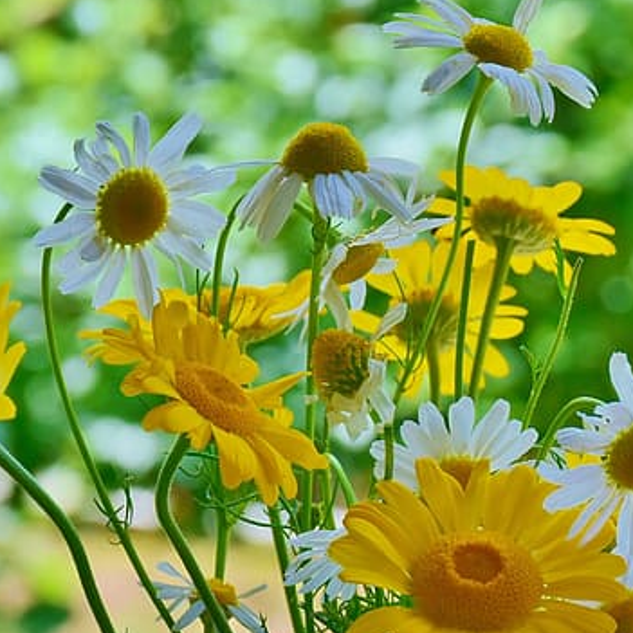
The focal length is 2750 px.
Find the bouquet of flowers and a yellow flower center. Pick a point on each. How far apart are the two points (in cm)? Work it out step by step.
Bouquet of flowers: pixel (390, 495), depth ≈ 45.3 cm
Yellow flower center: pixel (477, 583), depth ≈ 44.8 cm
Gap in the image plane ≈ 2.0 cm
Depth gap = 45.3 - 44.8 = 0.5 cm
Total distance = √(gap in the image plane² + depth gap²) = √(2.0² + 0.5²) = 2.1 cm
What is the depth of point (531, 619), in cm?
44.9
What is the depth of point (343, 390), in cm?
48.6
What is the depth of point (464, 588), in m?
0.446
